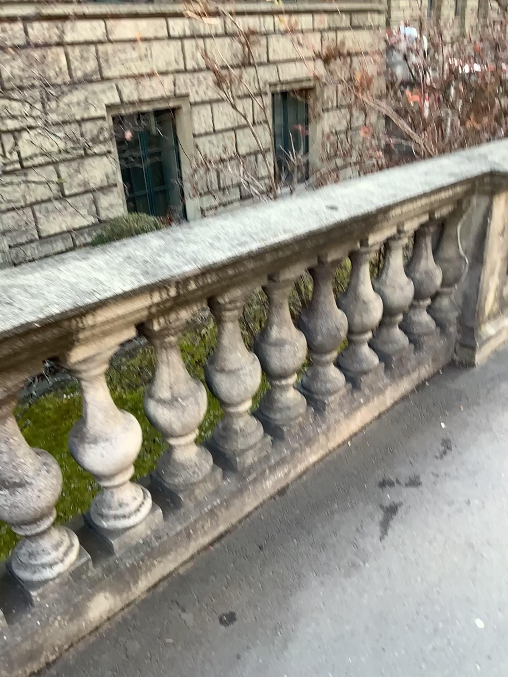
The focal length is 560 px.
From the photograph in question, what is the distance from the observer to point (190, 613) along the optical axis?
172cm

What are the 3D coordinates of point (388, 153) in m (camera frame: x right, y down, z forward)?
(0.80, -1.04, 3.29)

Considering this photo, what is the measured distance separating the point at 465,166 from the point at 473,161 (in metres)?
0.08

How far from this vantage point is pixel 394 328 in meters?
2.69

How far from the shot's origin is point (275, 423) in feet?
7.06

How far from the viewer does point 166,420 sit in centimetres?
173

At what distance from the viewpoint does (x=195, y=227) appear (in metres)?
1.76

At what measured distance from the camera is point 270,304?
199 centimetres

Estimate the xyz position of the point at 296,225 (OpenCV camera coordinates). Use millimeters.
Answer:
(138, -337, 1774)

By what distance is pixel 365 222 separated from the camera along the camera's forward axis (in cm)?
204

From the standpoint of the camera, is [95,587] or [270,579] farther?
[270,579]

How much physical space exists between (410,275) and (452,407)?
2.18 ft

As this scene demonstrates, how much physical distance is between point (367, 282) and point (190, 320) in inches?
40.1

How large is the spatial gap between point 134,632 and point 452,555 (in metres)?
1.06

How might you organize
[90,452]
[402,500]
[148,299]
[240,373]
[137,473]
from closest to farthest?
[148,299], [90,452], [137,473], [240,373], [402,500]

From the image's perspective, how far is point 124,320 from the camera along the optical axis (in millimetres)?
1394

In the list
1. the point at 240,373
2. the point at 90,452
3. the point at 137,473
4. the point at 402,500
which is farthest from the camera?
the point at 402,500

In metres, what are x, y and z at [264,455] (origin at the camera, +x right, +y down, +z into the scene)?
(0.04, 0.46, 2.09)

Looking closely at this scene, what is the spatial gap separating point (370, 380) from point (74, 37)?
1.76 m

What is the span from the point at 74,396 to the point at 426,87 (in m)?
2.80

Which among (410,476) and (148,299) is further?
(410,476)

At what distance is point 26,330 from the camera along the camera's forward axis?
1.20 metres

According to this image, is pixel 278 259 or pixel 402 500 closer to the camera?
pixel 278 259
